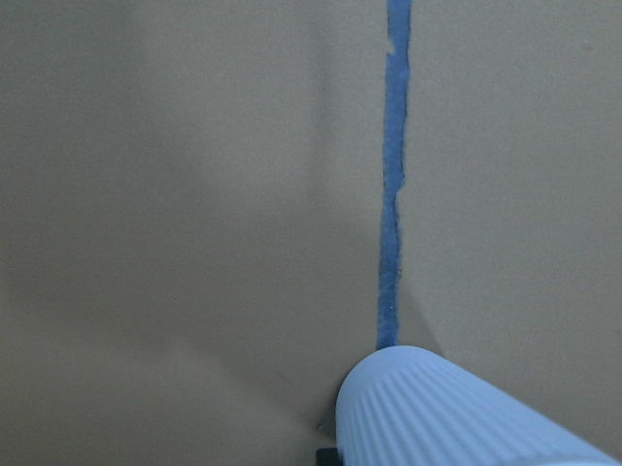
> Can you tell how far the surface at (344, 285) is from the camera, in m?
About 0.192 m from the camera.
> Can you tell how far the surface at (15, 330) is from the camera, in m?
The camera is 0.185 m from the surface at (15, 330).
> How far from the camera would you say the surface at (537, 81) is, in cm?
Close to 18.7 cm.
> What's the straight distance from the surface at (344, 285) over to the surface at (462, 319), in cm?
About 5.4 cm, straight-line.
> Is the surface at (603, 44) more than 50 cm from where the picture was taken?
no
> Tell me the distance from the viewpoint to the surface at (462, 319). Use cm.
Estimated at 19.7 cm.
